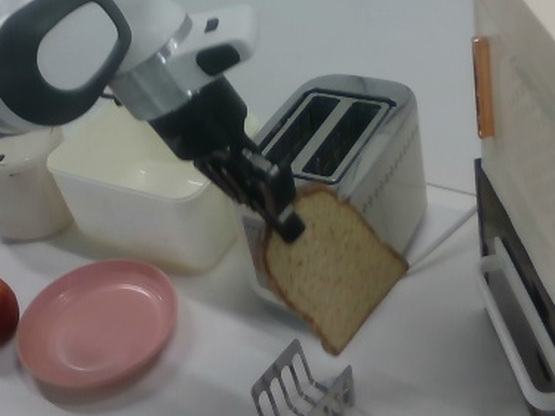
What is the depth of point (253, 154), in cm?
74.0
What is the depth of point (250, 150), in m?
0.740
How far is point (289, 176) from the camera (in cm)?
73.7
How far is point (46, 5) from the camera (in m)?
0.624
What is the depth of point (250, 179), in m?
0.753
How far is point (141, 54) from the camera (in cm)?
68.3
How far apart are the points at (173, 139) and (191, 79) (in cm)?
6.3
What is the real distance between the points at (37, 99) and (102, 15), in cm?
7.7
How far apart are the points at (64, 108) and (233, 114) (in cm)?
16.1
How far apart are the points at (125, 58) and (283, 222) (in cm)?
21.8
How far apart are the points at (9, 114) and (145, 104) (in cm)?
12.2
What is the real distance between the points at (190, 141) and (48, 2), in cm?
17.3
